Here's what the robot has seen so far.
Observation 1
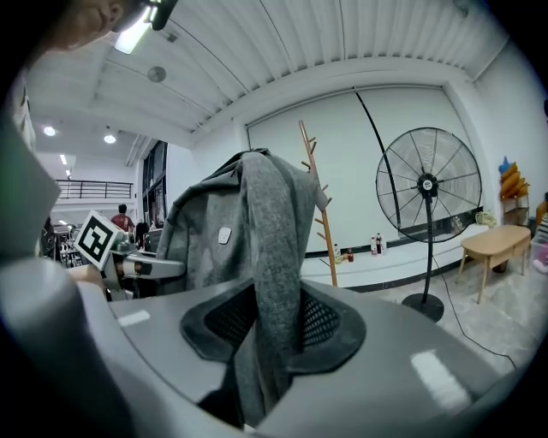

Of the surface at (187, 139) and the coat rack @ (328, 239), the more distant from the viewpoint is the surface at (187, 139).
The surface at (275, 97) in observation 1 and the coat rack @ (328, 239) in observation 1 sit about 197 cm from each other.
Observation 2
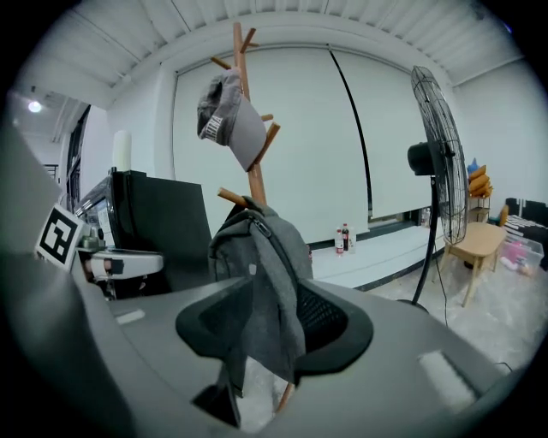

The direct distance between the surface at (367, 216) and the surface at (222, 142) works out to 123 cm.
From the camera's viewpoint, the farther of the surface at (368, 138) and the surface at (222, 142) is the surface at (368, 138).
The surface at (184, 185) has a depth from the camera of 41 cm.
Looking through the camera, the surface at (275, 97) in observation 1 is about 145 cm away.
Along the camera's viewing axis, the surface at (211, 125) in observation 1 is 186 cm out.
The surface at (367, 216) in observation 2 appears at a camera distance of 102 cm.
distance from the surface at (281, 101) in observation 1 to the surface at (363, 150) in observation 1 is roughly 132 cm
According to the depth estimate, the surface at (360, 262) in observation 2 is 92 cm from the camera.
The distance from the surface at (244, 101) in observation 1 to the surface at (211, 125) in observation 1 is 73 cm.
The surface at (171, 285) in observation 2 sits 28 cm from the camera.
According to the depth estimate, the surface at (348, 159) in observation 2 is 95 cm from the camera.
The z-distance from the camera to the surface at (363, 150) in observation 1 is 127 cm.
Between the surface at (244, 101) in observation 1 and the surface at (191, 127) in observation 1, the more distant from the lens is the surface at (191, 127) in observation 1.
